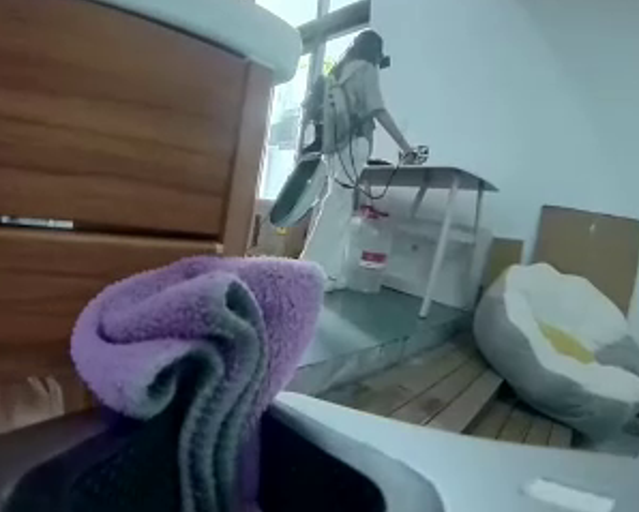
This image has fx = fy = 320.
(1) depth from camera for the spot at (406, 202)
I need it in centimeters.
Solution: 229.4 centimeters
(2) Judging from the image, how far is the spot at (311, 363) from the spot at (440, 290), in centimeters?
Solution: 144.5 centimeters
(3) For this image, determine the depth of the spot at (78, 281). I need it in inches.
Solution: 3.1 inches
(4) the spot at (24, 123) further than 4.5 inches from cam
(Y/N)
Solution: N
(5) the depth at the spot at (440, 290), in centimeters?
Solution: 210.4 centimeters
